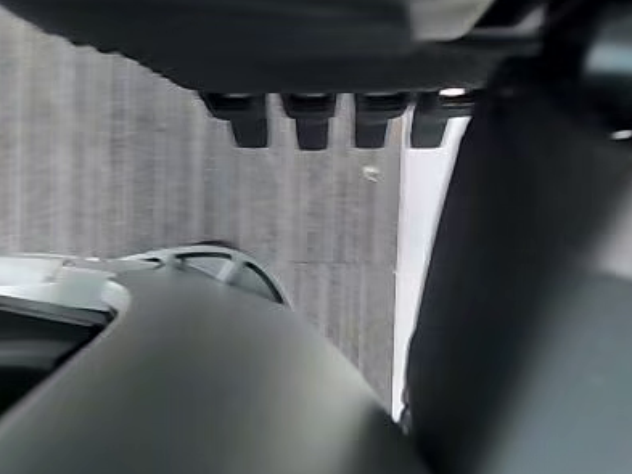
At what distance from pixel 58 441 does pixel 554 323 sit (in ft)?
0.17

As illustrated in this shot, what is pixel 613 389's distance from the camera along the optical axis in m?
0.04

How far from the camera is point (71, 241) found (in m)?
0.59

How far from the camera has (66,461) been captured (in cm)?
5.0

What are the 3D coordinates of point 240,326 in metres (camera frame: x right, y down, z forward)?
(-0.013, 0.016, 0.083)

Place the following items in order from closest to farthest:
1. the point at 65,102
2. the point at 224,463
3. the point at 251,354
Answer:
the point at 224,463
the point at 251,354
the point at 65,102

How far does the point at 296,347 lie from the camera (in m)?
0.09

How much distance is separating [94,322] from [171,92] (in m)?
0.53

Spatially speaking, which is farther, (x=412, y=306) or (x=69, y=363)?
(x=412, y=306)

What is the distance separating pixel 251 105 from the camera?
135 mm

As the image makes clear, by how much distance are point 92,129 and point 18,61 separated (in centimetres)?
11.0

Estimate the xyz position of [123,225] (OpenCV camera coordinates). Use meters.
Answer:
(-0.237, -0.014, 0.595)

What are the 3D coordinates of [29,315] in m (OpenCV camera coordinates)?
(-0.065, 0.018, 0.111)

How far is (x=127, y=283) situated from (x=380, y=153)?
54.0 cm

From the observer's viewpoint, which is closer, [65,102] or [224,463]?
[224,463]

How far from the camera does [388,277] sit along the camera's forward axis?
0.64 metres

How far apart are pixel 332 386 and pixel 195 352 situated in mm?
23

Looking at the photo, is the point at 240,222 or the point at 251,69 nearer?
the point at 251,69

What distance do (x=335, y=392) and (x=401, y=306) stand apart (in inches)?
22.42

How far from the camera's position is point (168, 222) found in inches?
23.65

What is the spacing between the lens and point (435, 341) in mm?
62

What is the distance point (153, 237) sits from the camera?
1.972ft

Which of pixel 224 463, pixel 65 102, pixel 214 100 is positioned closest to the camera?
pixel 224 463
